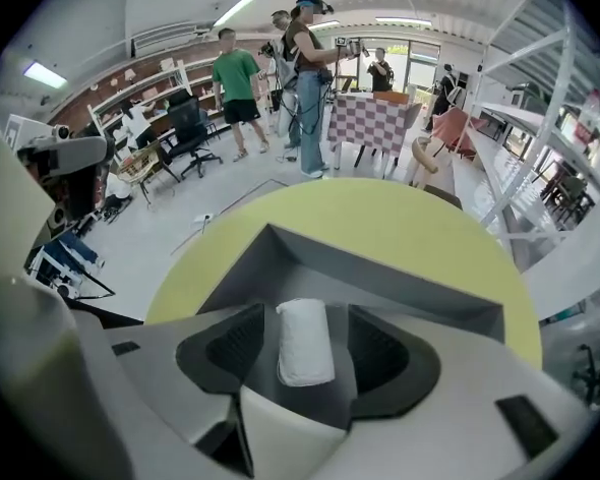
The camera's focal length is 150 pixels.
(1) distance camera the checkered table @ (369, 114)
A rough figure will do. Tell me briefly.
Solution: The range from the camera to the checkered table @ (369, 114) is 97cm.
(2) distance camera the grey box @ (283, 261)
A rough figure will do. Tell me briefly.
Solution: The range from the camera to the grey box @ (283, 261) is 19cm.
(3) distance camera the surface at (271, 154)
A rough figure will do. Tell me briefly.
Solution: The range from the camera to the surface at (271, 154) is 205cm.
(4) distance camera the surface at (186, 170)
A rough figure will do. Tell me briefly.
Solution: The range from the camera to the surface at (186, 170) is 191cm.
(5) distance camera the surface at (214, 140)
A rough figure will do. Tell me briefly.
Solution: The range from the camera to the surface at (214, 140) is 294cm.
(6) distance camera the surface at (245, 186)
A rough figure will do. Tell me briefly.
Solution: The range from the camera to the surface at (245, 186) is 160cm.
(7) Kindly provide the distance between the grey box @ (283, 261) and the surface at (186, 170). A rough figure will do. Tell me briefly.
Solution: The surface at (186, 170) lies at a distance from the grey box @ (283, 261) of about 265cm.
